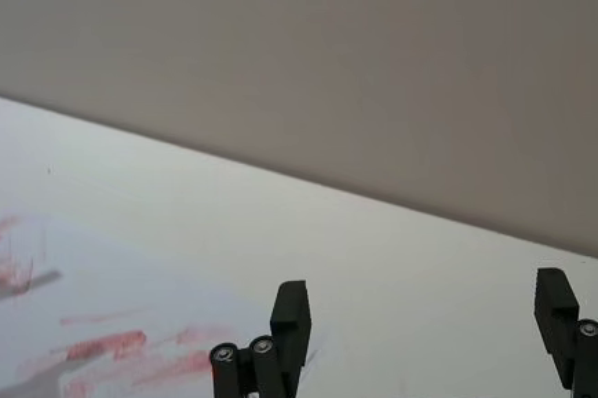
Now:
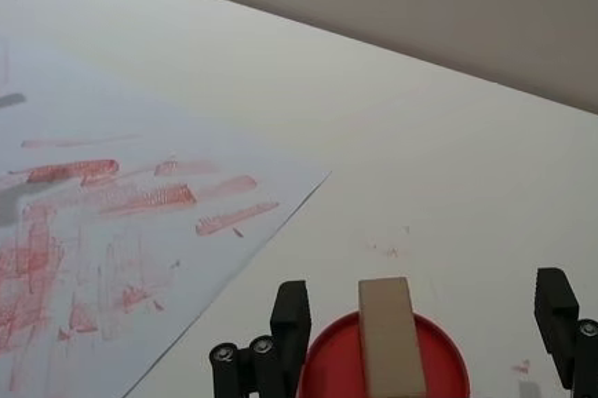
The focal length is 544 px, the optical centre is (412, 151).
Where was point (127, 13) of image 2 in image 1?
[146, 180]
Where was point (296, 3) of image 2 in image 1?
[294, 161]
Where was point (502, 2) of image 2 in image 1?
[473, 156]
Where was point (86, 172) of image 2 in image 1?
[117, 346]
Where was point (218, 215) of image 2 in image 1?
hidden
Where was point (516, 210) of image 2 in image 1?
[495, 354]
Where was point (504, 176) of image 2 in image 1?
[484, 321]
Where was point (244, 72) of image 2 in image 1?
[251, 233]
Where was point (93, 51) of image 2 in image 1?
[117, 222]
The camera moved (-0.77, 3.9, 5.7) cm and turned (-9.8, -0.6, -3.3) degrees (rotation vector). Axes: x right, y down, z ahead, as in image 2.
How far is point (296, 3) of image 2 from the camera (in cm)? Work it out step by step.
In image 1: (294, 161)
Lens distortion: small
Corrected for the turn = (294, 161) rotated by (9.8, 0.6, 3.3) degrees = (301, 61)
Parallax in y = 61 - 3 = 58 px
Pixels from centre = 61 - 151 = -90 px
Depth = (focal length * move down - pixels from centre * move ahead) / parallax = (544 * 3.9 - (-90) * 5.7) / 58 = (2121.6 - (-513)) / 58 = 2634.6 / 58 = 45.4 cm
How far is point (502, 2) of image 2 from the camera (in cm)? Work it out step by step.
In image 1: (473, 156)
Lens distortion: small
Corrected for the turn = (473, 156) rotated by (9.8, 0.6, 3.3) degrees = (482, 66)
Parallax in y = 66 - 2 = 64 px
Pixels from centre = 66 - 151 = -85 px
Depth = (focal length * move down - pixels from centre * move ahead) / parallax = (544 * 3.9 - (-85) * 5.7) / 64 = (2121.6 - (-484.5)) / 64 = 2606.1 / 64 = 40.7 cm
